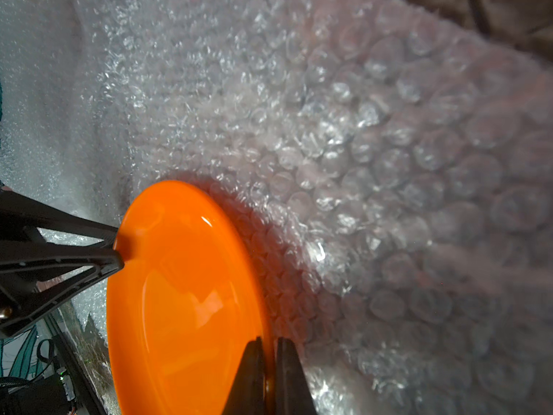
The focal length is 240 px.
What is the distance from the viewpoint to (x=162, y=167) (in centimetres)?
15.0

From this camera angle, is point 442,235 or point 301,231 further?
point 301,231

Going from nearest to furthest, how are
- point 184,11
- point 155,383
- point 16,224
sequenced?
point 184,11 → point 16,224 → point 155,383

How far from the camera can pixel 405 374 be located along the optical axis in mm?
81

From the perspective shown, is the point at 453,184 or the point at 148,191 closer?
the point at 453,184

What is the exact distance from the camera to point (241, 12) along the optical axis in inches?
4.01

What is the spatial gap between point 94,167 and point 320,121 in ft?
0.721

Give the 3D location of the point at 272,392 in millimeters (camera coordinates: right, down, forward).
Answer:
(-1, 55, 76)

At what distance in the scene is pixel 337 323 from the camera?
0.093 m

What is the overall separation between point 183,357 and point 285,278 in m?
0.098

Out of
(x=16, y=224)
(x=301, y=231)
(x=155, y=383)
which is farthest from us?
(x=155, y=383)

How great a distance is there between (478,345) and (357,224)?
0.145ft

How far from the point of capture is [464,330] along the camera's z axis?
71mm

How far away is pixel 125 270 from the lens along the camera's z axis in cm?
16.7

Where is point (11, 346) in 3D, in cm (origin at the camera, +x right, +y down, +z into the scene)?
(-62.6, 30.6, 53.8)

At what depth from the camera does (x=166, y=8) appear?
12.9cm

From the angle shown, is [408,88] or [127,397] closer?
[408,88]

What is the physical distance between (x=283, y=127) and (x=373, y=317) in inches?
2.84

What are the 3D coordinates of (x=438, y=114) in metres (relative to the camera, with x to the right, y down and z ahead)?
(0.043, -0.023, 0.069)

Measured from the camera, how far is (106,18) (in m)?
0.168

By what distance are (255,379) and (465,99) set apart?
92 mm

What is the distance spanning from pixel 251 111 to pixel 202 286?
0.298ft

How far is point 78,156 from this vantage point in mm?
231
